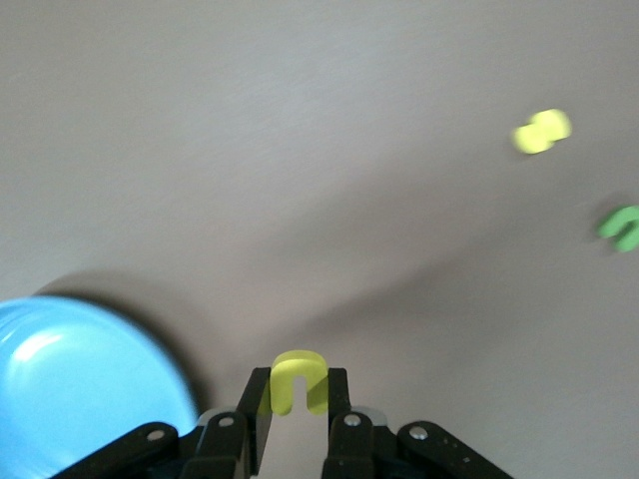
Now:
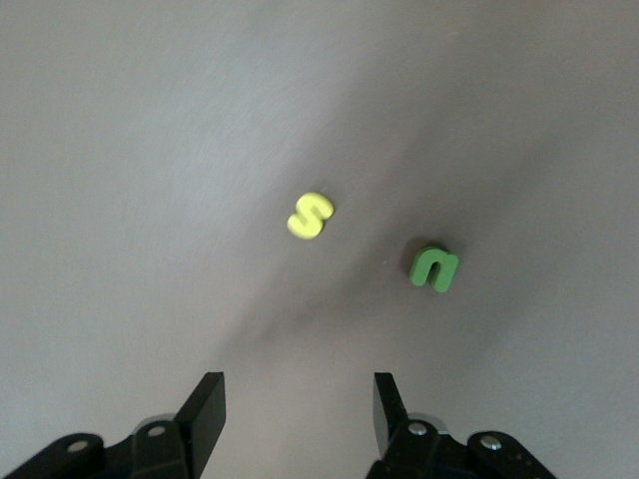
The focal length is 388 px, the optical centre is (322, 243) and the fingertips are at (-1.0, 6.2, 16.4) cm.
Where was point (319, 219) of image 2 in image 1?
[549, 138]
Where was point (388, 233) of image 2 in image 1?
[602, 177]
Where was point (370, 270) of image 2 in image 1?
[565, 206]
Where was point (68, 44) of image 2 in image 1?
out of view
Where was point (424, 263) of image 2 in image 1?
[621, 217]
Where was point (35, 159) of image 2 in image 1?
out of view
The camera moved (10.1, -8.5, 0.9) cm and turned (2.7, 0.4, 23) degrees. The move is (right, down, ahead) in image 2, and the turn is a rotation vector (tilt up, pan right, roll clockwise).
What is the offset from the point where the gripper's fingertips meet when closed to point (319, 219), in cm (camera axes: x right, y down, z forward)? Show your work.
Same point in image 1: (549, 138)
Lens distortion: small
With the camera's turn undone = (549, 138) rotated by (-2.7, -0.4, -23) degrees = (488, 79)
Parallax in x = 488 - 319 = 169 px
Pixels from centre = 488 - 322 = 166 px
Depth = (focal length × move right - pixels from centre × move ahead) / parallax = (388 × 10.1 - 166 × 0.9) / 169 = (3918.8 - 149.4) / 169 = 3769.4 / 169 = 22.3 cm
Right of the camera = (x - centre x) × depth / focal length = (319 - 322) × 22.3 / 388 = -0.2 cm
Down from the camera = (y - centre y) × depth / focal length = (219 - 243) × 22.3 / 388 = -1.4 cm
Offset = (right, down, depth) - fingertips = (-0.2, -1.4, 22.3) - (-1.0, 6.2, 16.4) = (0.8, -7.6, 5.9) cm
Between the fingers? no
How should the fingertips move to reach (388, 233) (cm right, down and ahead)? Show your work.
Same point in image 1: (602, 177)
Lens distortion: small
With the camera's turn undone = (602, 177) rotated by (-2.7, -0.4, -23) degrees = (551, 94)
Parallax in x = 551 - 388 = 163 px
Pixels from centre = 551 - 322 = 229 px
Depth = (focal length × move right - pixels from centre × move ahead) / parallax = (388 × 10.1 - 229 × 0.9) / 163 = (3918.8 - 206.1) / 163 = 3712.7 / 163 = 22.8 cm
Right of the camera = (x - centre x) × depth / focal length = (388 - 322) × 22.8 / 388 = 3.9 cm
Down from the camera = (y - centre y) × depth / focal length = (233 - 243) × 22.8 / 388 = -0.6 cm
Offset = (right, down, depth) - fingertips = (3.9, -0.6, 22.8) - (-1.0, 6.2, 16.4) = (4.9, -6.8, 6.4) cm
Between the fingers? no
